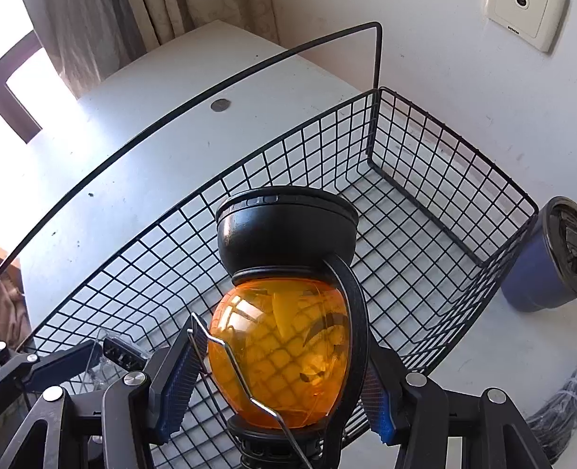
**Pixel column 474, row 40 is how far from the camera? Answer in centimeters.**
23.4

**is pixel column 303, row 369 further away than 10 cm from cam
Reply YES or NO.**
NO

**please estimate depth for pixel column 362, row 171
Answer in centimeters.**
27.5

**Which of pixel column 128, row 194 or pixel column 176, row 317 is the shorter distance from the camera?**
pixel column 176, row 317

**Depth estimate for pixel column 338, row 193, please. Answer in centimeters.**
26.6

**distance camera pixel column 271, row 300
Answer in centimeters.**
8.8

